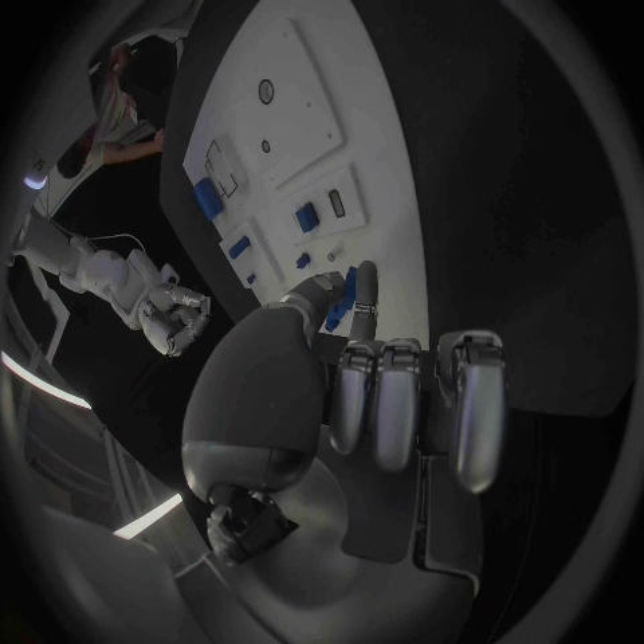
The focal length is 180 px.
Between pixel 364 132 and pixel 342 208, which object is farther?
pixel 342 208

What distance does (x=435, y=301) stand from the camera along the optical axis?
0.626 ft

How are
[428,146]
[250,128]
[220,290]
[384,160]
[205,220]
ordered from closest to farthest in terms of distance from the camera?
1. [428,146]
2. [384,160]
3. [250,128]
4. [205,220]
5. [220,290]

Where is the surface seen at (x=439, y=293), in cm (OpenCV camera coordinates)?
(13.1, -2.6, 18.3)

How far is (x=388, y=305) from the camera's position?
8.93 inches

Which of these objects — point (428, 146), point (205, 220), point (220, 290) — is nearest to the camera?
point (428, 146)

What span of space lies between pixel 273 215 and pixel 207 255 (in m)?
0.353

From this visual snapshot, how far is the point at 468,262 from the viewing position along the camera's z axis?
14.3 cm

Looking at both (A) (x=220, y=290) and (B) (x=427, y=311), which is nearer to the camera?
(B) (x=427, y=311)

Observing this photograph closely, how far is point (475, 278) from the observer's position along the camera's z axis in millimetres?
147

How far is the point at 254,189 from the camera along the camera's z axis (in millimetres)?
222

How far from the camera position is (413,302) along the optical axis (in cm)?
20.4

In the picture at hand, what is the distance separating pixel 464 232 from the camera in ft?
0.429

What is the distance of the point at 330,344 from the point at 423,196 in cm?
28.2

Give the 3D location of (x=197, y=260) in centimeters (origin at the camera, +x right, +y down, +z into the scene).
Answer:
(-43.9, -17.0, 52.9)

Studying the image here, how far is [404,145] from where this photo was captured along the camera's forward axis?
113 mm

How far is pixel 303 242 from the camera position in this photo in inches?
9.41

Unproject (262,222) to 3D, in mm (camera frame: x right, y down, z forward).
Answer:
(-96, -124, 256)

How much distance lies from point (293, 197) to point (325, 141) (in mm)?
70

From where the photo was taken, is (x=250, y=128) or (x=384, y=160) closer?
(x=384, y=160)

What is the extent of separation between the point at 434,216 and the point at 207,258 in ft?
1.869

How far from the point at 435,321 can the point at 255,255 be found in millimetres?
291

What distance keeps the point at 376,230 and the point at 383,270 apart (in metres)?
0.041
